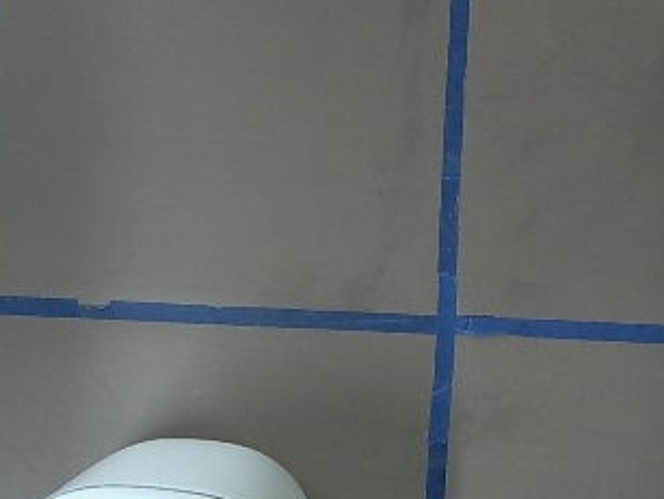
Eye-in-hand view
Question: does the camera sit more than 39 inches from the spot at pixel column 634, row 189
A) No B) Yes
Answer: A) No

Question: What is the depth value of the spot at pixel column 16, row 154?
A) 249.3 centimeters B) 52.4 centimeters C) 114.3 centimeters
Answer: B) 52.4 centimeters

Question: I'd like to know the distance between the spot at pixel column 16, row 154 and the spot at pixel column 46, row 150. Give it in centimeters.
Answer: 1.5 centimeters.

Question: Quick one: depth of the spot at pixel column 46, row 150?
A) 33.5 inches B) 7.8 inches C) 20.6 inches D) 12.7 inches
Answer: C) 20.6 inches

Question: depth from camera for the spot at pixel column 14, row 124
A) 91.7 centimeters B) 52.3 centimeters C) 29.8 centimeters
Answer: B) 52.3 centimeters

